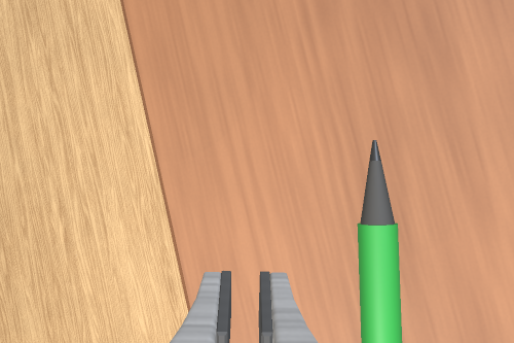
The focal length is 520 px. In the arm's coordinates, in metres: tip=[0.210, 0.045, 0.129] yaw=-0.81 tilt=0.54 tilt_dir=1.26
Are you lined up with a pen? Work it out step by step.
Pen: at (379, 289)
Spot straight below the gripper: (307, 245)
Error right in the picture ~ 0.020 m
Error up in the picture ~ -0.009 m
Picture right, in the arm's axes = (cos(yaw), sin(yaw)) = (cos(-0.81), sin(-0.81)) = (0.689, -0.724)
Picture up, in the arm's axes = (-sin(yaw), cos(yaw)) = (0.724, 0.689)
Move = error right * picture right + error up * picture up = 0.020 * (0.689, -0.724) + (-0.009) * (0.724, 0.689) = (0.007, -0.021) m
New position = tip + move = (0.210, 0.045) + (0.007, -0.021) = (0.217, 0.024) m
Length of the move = sqrt(0.007**2 + (-0.021)**2) = 0.022 m
Lined up (within 0.02 m)? 0.022 >= 0.02, so no
